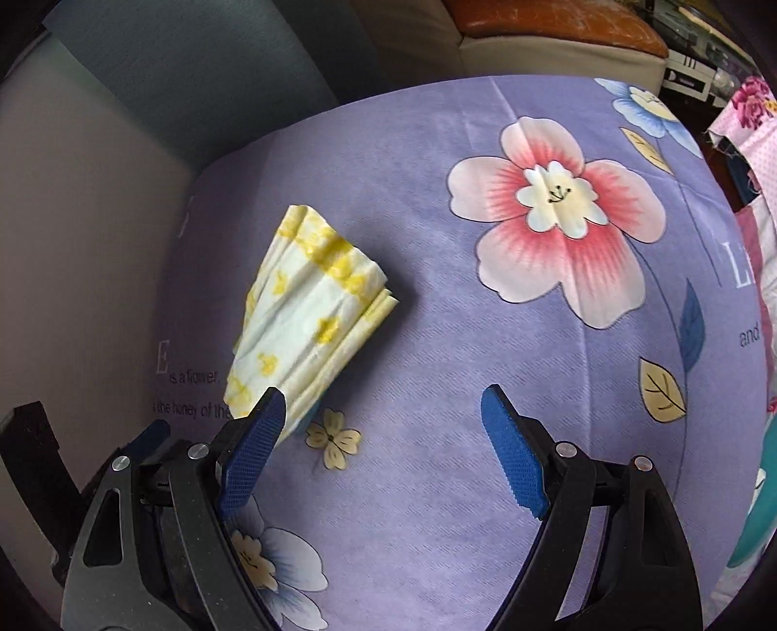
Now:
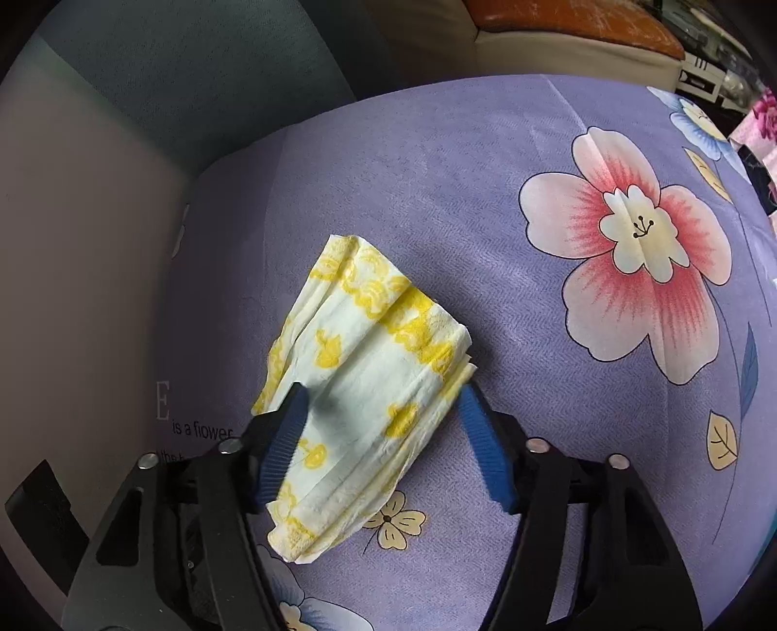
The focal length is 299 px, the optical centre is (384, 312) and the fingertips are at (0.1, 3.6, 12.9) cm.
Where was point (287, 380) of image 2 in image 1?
[255, 313]
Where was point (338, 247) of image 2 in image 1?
[293, 213]
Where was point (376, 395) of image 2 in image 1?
[311, 312]
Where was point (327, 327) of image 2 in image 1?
[283, 268]
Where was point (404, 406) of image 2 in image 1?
[330, 318]
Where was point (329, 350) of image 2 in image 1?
[281, 283]
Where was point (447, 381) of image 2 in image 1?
[368, 306]
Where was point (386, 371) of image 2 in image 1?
[319, 295]
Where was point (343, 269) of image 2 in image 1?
[297, 228]
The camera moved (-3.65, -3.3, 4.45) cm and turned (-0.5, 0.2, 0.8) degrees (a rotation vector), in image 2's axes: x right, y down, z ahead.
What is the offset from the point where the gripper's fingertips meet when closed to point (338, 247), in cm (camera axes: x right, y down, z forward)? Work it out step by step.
In image 1: (293, 213)
Lens distortion: too large to triangulate
Estimated depth ~ 12.0 cm
Right of the camera = (x - centre x) * depth / focal length = (338 - 384) * 12.0 / 299 = -1.8 cm
Down from the camera = (y - centre y) * depth / focal length = (247 - 312) * 12.0 / 299 = -2.6 cm
From the fingertips = (right, down, depth) - fingertips = (-1.8, -2.6, 12.0) - (0.1, 3.6, 12.9) = (-1.9, -6.2, -0.9) cm
Between the fingers? no
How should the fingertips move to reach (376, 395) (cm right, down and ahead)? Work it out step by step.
In image 1: (311, 312)
Lens distortion: small
Without the rotation = (311, 312) rotated by (0.5, -0.2, -0.8) degrees = (310, 310)
Parallax in y = 310 - 395 = -85 px
Pixels from centre = 310 - 312 = -2 px
Depth = (focal length * move down - pixels from centre * move ahead) / parallax = (299 * (-3.3) - (-2) * 4.45) / (-85) = (-986.7 - (-8.9)) / (-85) = -977.8 / (-85) = 11.5 cm
Right of the camera = (x - centre x) * depth / focal length = (376 - 384) * 11.5 / 299 = -0.3 cm
Down from the camera = (y - centre y) * depth / focal length = (395 - 312) * 11.5 / 299 = 3.2 cm
From the fingertips = (right, down, depth) - fingertips = (-0.3, 3.2, 11.5) - (0.1, 3.6, 12.9) = (-0.4, -0.4, -1.4) cm
Between the fingers? yes
